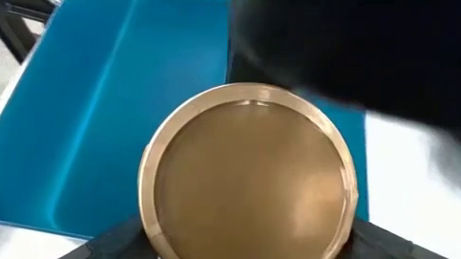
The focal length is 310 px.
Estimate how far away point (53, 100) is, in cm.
20.2
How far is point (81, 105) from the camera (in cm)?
22.9
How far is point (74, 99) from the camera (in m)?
0.22
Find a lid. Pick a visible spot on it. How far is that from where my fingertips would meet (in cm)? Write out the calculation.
Where the fingertips would meet: pixel (242, 220), depth ≈ 11.0 cm
Lid: pixel (248, 193), depth ≈ 8.7 cm
Ahead = object depth - fingertip depth = 8.7 - 11.0 = -2.3 cm
Right of the fingertips ≈ 0.0 cm
Down from the fingertips ≈ -1.1 cm
Straight-line distance = sqrt(ahead^2 + right^2 + down^2) = sqrt((-2.3)^2 + 0.0^2 + (-1.1)^2) = 2.5 cm
